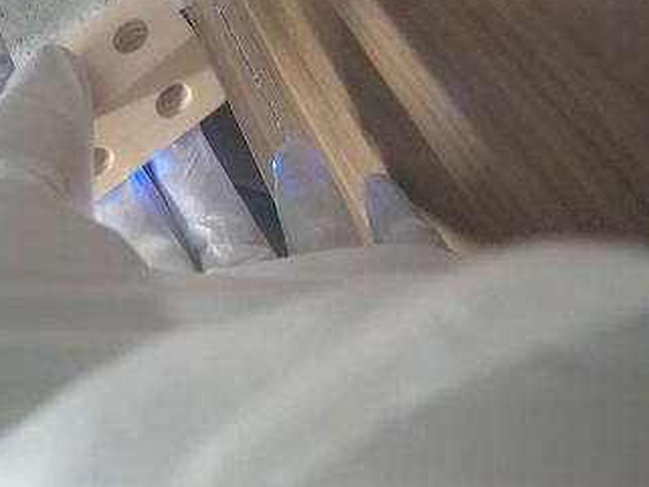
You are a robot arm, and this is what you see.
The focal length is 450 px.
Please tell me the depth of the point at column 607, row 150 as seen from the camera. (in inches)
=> About 4.0 in
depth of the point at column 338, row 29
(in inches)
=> About 7.6 in
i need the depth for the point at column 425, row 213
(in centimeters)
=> About 19.0 cm
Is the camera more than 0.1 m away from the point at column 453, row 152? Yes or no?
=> Yes
